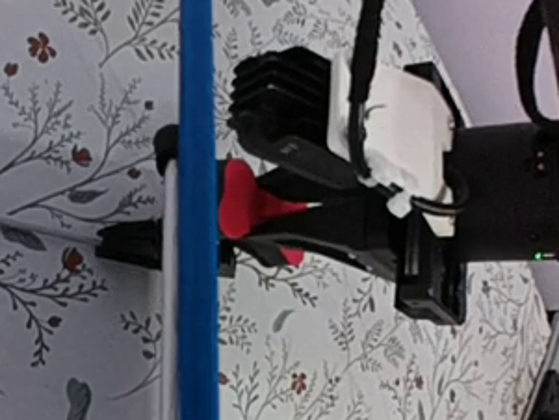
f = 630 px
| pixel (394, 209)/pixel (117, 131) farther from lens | pixel (117, 131) |
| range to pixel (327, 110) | 7.7 inches |
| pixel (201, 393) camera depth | 3.3 inches |
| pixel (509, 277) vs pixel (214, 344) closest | pixel (214, 344) |
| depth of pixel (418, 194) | 8.3 inches |
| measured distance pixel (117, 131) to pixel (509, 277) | 19.5 inches |
